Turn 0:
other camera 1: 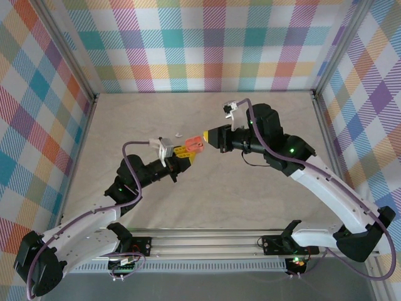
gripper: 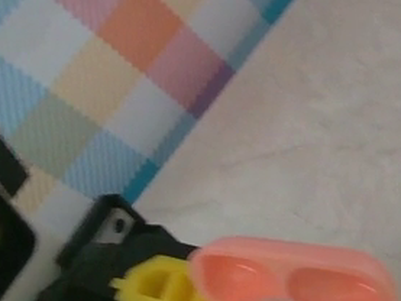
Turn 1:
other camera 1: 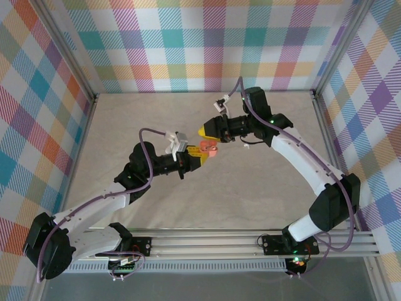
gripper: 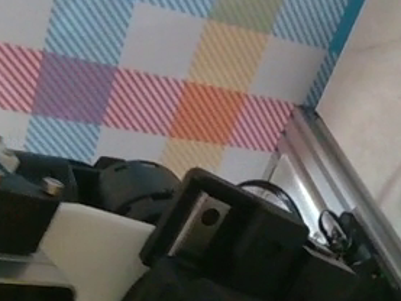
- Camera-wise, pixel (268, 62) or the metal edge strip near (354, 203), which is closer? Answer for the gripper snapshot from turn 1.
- the metal edge strip near (354, 203)
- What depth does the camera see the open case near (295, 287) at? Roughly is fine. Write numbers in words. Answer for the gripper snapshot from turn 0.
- six inches
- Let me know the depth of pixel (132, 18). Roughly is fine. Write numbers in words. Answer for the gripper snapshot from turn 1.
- twenty-seven inches
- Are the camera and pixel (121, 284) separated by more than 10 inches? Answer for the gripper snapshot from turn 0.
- no
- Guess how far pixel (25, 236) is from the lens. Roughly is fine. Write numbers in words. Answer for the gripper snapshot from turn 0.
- seven inches
